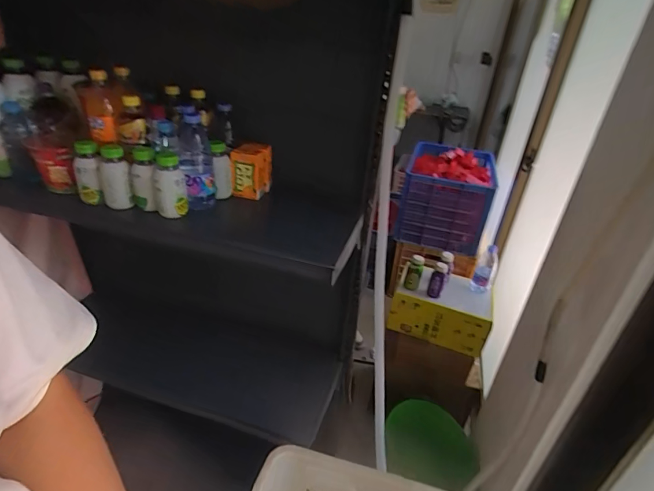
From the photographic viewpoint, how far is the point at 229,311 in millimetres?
1264

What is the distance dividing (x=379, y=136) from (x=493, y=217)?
4.645 feet

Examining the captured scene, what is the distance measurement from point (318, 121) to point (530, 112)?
152.2cm

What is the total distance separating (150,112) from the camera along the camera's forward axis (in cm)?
83.6

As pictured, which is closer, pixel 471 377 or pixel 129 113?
pixel 129 113

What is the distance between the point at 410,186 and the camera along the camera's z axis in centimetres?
214.9

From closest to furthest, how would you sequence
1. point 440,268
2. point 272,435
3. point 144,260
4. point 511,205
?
point 272,435 < point 144,260 < point 440,268 < point 511,205

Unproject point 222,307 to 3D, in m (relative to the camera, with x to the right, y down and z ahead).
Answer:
(-0.333, 0.199, 1.271)

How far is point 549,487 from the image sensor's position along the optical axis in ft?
3.170

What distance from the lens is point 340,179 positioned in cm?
102.9

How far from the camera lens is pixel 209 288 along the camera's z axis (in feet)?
4.156

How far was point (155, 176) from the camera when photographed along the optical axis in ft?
2.536

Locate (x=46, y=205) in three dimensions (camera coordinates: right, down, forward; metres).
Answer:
(-0.640, -0.092, 0.905)

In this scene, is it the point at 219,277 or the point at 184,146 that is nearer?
the point at 184,146

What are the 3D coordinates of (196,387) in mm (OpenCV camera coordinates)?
(-391, 423, 1187)

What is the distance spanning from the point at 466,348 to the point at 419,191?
993mm

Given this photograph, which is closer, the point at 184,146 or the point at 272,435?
the point at 184,146

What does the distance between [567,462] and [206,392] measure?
96.9cm

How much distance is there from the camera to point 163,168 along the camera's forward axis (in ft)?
2.508

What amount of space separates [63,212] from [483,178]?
188.4 cm

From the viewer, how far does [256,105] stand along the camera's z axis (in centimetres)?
113.4

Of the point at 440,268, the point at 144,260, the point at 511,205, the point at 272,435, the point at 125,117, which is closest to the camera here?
the point at 125,117

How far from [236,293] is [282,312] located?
16.0 cm
